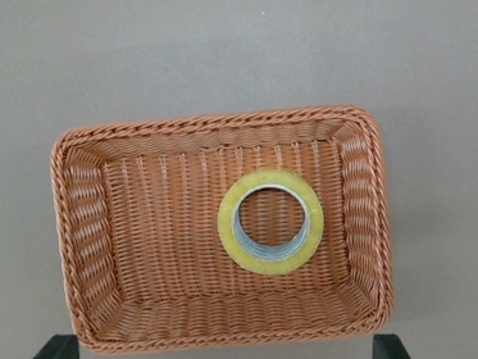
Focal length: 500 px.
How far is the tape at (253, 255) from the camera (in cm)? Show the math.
Real size ≈ 11.1 cm
Edge pixels: (271, 168), (271, 273)
Apparent size = 273 − 168 = 105 px
Distance from the camera = focal length × real size ÷ apparent size = 500 × 11.1 ÷ 105 = 52.9 cm
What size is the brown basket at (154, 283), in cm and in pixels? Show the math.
Real size ≈ 33.8 cm
Edge pixels: (61, 243), (385, 217)
Apparent size = √((385 − 61)² + (243 − 217)²) = 325 px
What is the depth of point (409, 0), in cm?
55.8
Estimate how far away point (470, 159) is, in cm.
56.9
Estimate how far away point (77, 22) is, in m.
0.563
